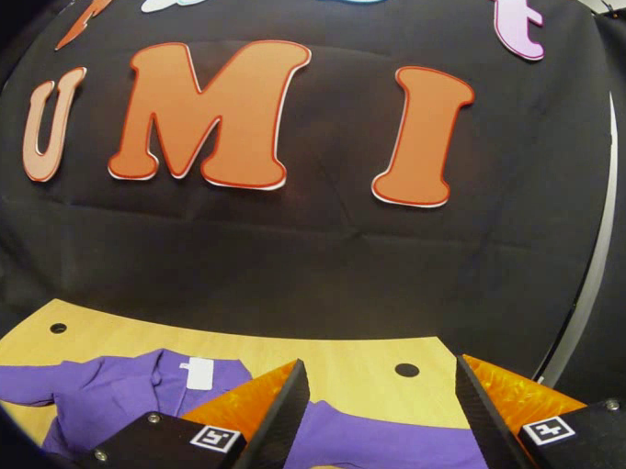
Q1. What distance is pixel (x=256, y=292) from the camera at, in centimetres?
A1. 60.7 centimetres

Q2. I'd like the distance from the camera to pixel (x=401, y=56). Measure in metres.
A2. 0.431 metres

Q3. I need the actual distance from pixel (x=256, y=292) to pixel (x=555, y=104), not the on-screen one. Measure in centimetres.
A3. 85.1 centimetres

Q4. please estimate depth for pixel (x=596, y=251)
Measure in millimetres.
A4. 522 millimetres

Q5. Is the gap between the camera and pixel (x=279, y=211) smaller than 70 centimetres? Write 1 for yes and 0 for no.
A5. 1

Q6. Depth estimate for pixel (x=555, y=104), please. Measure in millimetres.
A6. 453 millimetres

